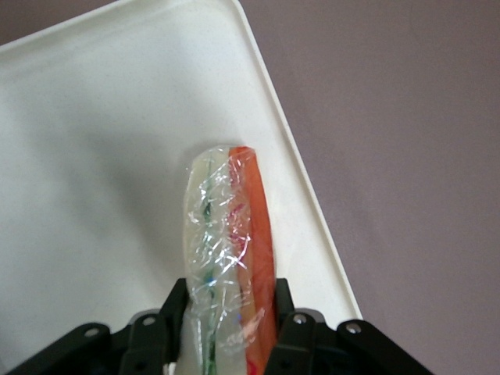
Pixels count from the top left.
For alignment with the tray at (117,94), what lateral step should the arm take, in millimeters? Maybe 82mm left.
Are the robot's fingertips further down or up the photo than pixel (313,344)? The robot's fingertips are further up in the photo.
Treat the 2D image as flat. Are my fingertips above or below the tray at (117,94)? In the 2D image, the fingertips are below the tray at (117,94).
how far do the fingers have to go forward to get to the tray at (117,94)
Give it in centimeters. 6.1cm ahead.
